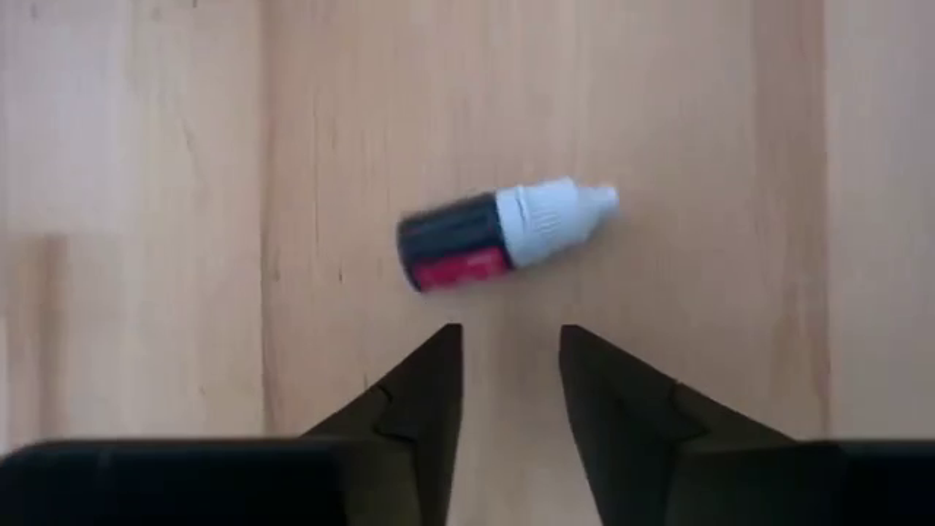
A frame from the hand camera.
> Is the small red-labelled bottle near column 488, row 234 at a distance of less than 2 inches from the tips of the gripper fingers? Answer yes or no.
yes
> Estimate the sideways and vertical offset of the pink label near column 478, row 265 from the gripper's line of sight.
left by 0.3 inches, up by 0.8 inches
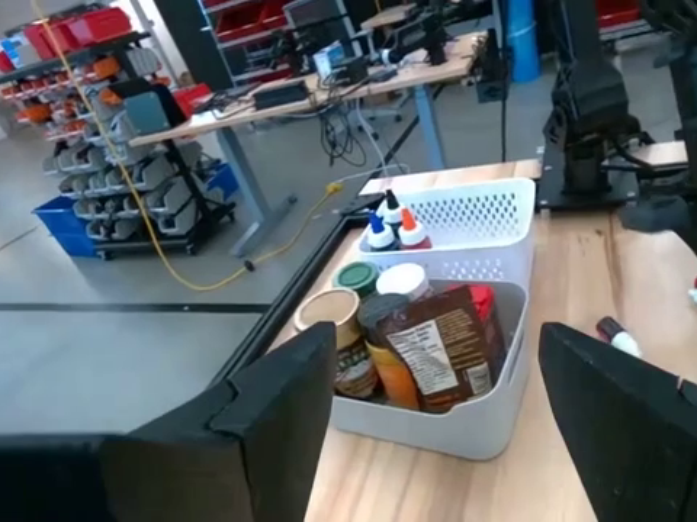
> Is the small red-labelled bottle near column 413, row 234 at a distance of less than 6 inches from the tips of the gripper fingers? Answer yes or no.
no
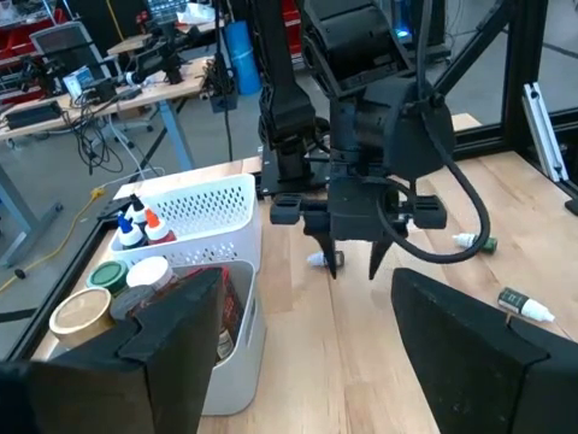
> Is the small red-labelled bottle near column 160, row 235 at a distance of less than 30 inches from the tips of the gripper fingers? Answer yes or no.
yes
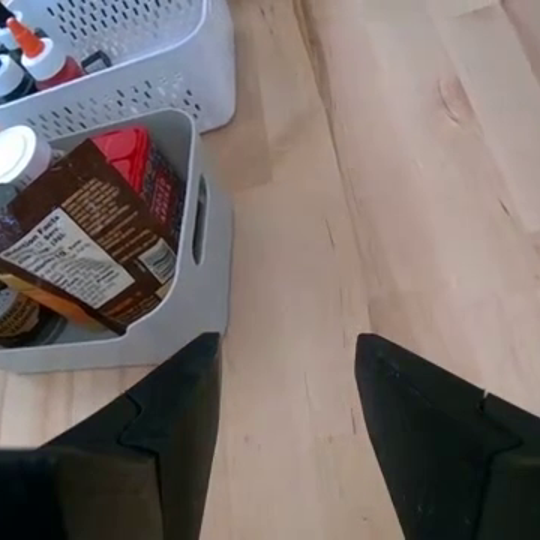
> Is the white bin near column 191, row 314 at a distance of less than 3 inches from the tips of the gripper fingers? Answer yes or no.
no
